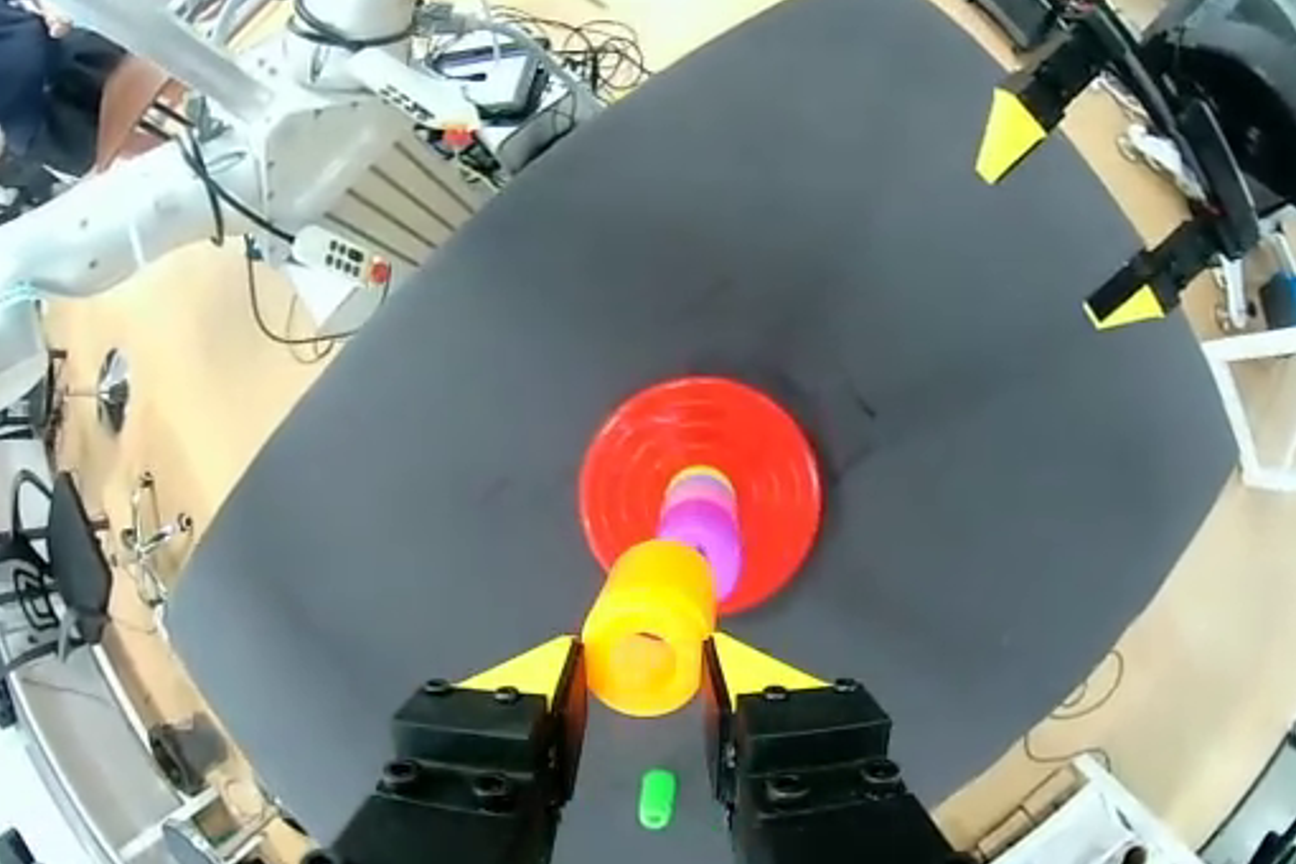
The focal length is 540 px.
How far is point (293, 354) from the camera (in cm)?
129.7
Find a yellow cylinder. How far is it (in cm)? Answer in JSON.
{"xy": [649, 623], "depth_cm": 10.8}
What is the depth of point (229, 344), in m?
1.34
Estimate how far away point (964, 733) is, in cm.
36.5
